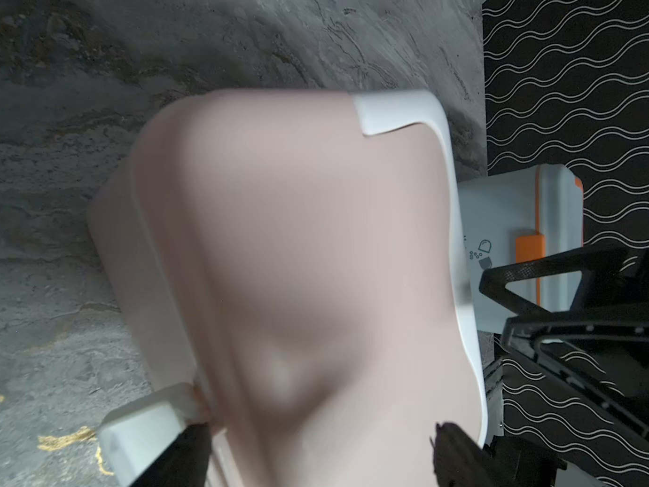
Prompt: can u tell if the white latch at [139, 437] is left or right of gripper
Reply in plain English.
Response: To line up with the white latch at [139, 437], the gripper must shift left.

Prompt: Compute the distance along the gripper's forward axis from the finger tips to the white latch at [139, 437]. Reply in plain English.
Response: Moving straight along its axis, the tool tip reaches the level of the white latch at [139, 437] after 8 millimeters.

